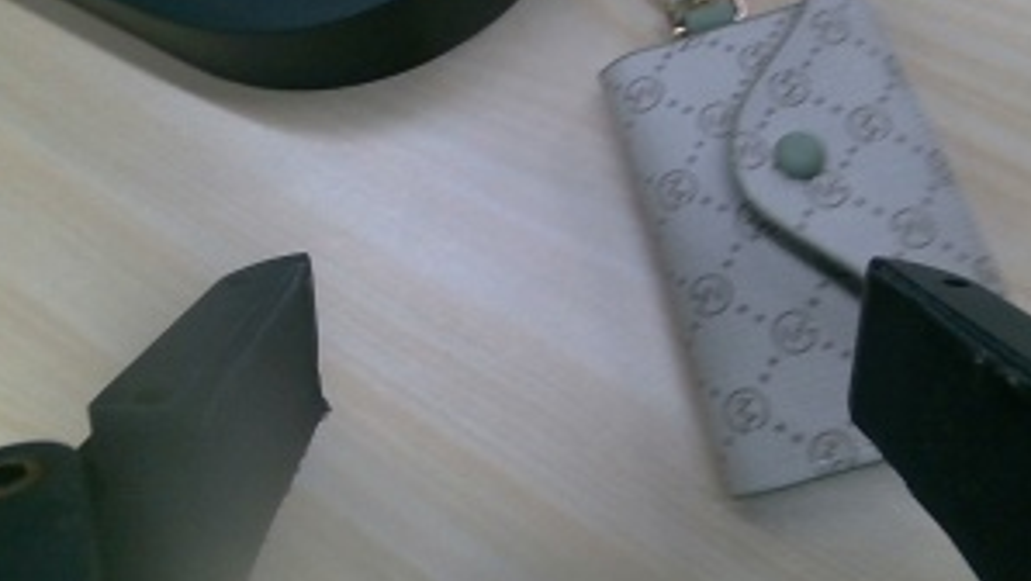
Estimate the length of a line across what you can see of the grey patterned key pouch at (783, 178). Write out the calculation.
Physical size ≈ 6.0 cm
Edge pixels: (651, 219), (929, 133)
Apparent size = √((929 − 651)² + (219 − 133)²) = 291 px
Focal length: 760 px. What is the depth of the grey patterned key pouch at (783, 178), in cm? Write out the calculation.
Depth = focal length × physical size ÷ apparent size = 760 × 6.0 ÷ 291 = 15.7 cm
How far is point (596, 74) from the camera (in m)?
0.197
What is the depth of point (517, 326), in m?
0.180
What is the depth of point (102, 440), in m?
0.065
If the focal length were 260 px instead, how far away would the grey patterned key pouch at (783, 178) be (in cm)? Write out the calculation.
Depth = focal length × physical size ÷ apparent size = 260 × 6.0 ÷ 291 = 5.4 cm
